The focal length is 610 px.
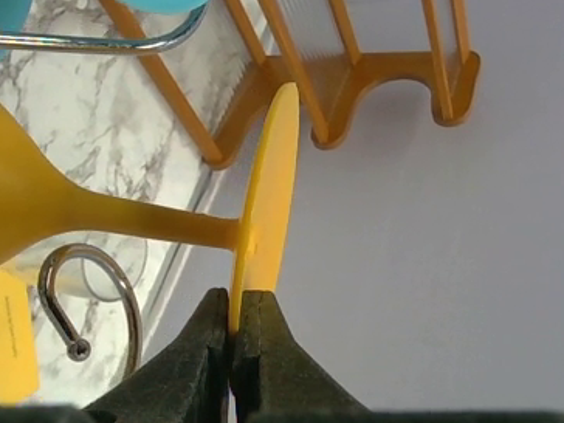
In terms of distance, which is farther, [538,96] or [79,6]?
[538,96]

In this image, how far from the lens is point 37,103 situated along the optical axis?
53.6 cm

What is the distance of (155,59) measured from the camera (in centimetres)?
63.2

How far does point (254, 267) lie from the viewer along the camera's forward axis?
5.59 inches

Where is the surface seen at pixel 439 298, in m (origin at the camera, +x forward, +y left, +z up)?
(0.625, -0.160, -0.089)

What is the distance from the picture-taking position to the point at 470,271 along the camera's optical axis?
62.9 cm

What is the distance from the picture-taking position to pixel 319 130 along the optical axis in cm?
69.8

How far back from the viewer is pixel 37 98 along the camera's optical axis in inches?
21.09

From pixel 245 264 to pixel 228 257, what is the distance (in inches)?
24.38

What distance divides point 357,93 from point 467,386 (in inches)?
14.10

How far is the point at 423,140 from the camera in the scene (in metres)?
0.732

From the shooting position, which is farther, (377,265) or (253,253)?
(377,265)

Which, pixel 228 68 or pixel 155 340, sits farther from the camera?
pixel 228 68

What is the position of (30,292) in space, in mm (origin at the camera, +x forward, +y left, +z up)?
(547, 230, -73)

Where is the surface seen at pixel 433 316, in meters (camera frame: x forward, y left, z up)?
(0.618, -0.152, -0.107)

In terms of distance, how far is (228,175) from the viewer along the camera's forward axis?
2.643ft

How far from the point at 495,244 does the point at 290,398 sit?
1.951 feet

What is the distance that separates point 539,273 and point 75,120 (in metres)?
0.475

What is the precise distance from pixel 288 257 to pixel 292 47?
0.240m

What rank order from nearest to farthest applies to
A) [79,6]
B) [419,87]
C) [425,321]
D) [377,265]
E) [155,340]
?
[79,6]
[425,321]
[377,265]
[155,340]
[419,87]

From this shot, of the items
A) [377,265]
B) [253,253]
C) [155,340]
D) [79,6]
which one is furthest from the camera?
[155,340]

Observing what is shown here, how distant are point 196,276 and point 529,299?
0.378 m

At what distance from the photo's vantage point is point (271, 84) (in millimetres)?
803
